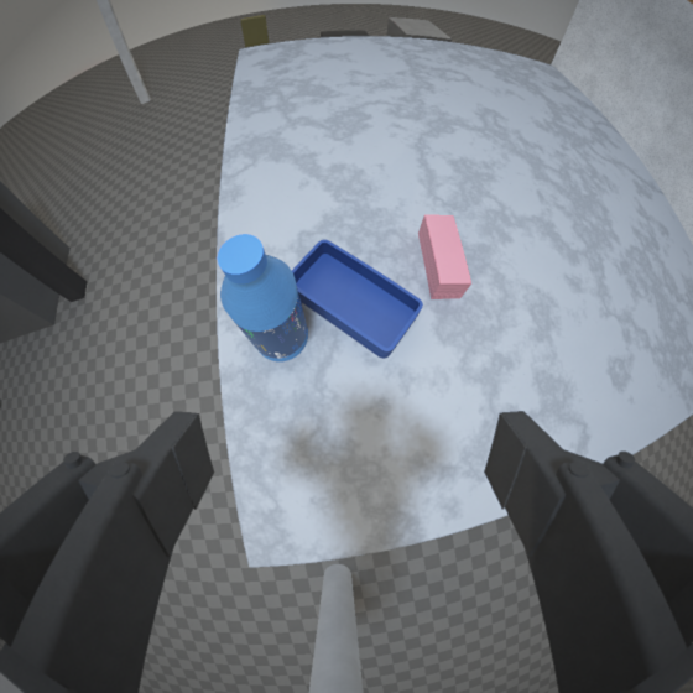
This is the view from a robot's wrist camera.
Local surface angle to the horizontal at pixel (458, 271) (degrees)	0
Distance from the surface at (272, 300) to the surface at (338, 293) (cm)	14.0
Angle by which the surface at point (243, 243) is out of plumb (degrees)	90
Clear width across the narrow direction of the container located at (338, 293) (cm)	6.1
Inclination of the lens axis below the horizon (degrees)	73
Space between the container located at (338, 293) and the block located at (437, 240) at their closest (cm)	2.3
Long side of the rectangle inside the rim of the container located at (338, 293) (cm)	12.5
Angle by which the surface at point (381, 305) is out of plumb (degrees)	90
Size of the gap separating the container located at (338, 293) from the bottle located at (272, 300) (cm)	1.3
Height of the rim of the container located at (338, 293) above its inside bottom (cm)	2.3
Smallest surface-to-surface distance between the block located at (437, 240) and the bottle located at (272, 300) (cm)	13.9
